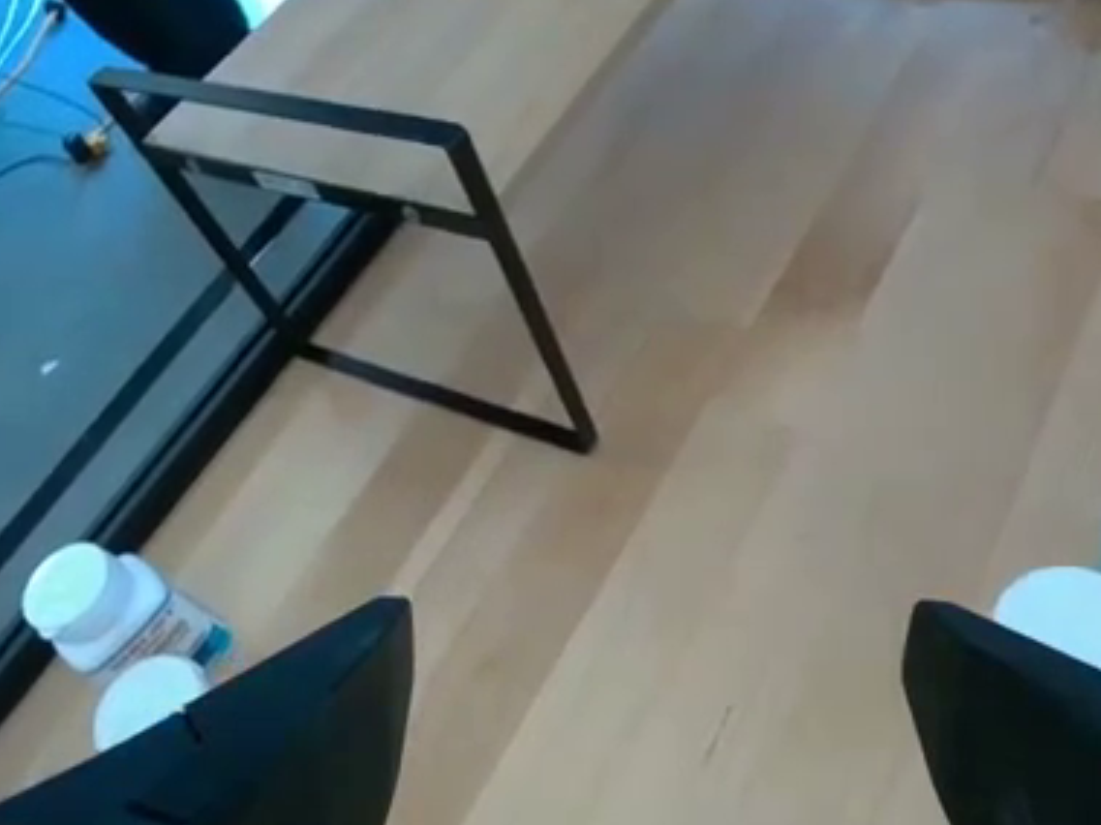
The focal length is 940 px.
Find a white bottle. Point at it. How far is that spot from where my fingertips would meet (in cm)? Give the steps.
Where the fingertips would meet: at (659, 657), depth: about 11.0 cm
White bottle: at (103, 605), depth: about 38.0 cm
Forward = object depth - fingertip depth = 38.0 - 11.0 = 27.0 cm
Right of the fingertips: about -20.0 cm
Down from the fingertips: about 2.6 cm
Distance = sqrt(forward^2 + right^2 + down^2) = sqrt(27.0^2 + (-20.0)^2 + 2.6^2) = 33.7 cm
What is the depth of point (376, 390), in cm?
51.1
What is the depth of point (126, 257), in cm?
217.6
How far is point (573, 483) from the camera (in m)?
0.443
